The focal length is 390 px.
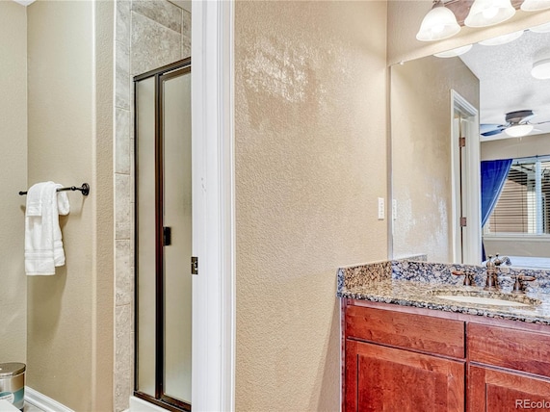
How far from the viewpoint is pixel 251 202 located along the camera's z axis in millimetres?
1319

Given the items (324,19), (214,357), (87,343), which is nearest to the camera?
(214,357)

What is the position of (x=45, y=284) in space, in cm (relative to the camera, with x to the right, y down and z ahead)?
(-133, 45, 225)

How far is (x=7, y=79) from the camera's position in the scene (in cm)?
229

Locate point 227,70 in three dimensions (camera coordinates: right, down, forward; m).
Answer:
(-0.15, -0.43, 1.24)

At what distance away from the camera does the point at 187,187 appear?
2.06 m

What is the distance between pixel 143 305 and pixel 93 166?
803 millimetres

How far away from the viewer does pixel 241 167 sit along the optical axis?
128cm

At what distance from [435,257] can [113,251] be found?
1.69 metres

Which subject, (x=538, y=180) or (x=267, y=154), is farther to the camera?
(x=538, y=180)

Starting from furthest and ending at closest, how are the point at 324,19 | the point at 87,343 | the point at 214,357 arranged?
the point at 87,343 > the point at 324,19 > the point at 214,357

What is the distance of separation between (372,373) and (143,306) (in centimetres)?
126

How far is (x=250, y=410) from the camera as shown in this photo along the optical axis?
4.29 ft

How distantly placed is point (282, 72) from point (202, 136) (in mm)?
435

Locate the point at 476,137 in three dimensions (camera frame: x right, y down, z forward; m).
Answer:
(0.99, -0.34, 1.94)

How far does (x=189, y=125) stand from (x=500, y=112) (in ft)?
5.08

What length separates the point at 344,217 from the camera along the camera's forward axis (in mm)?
1777

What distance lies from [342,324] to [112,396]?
129 cm

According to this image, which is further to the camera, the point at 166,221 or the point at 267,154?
the point at 166,221

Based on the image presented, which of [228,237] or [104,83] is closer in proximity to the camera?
[228,237]

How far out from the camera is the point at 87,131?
201 cm

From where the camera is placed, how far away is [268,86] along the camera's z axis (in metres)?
1.40

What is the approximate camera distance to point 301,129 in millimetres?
1540
